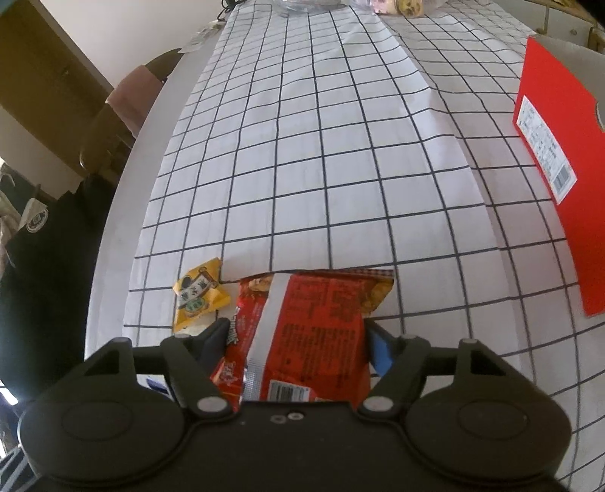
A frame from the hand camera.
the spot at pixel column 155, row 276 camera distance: 0.256 metres
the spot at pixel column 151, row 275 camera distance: 0.259 metres
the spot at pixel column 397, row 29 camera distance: 0.320 metres
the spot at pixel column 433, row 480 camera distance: 0.033 metres
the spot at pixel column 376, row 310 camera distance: 0.183 metres
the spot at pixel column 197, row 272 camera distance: 0.211 metres
